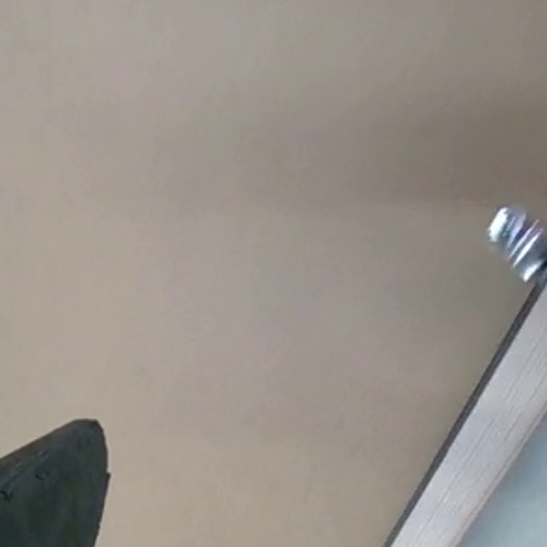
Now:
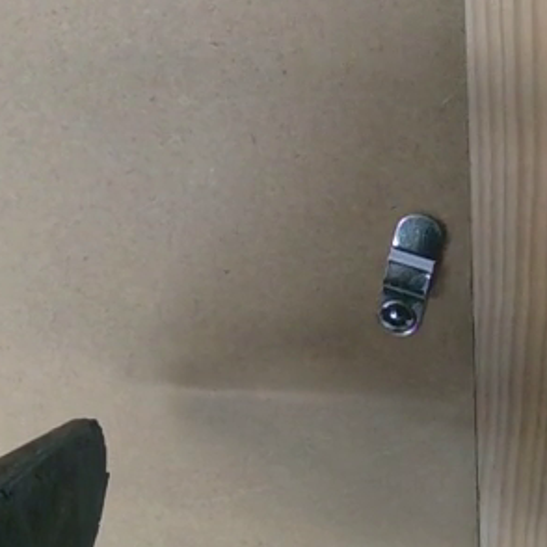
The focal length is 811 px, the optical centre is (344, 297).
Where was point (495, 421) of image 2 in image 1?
out of view
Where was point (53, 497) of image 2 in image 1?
on the gripper
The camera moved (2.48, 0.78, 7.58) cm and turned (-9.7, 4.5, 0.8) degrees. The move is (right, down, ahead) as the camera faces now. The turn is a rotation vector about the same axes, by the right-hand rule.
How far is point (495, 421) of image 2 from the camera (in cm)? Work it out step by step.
In image 1: out of view, so can't triangulate
Depth ≈ 13.4 cm
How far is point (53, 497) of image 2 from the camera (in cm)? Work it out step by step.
In image 1: it moves with the camera, so can't triangulate
Depth ≈ 12.1 cm
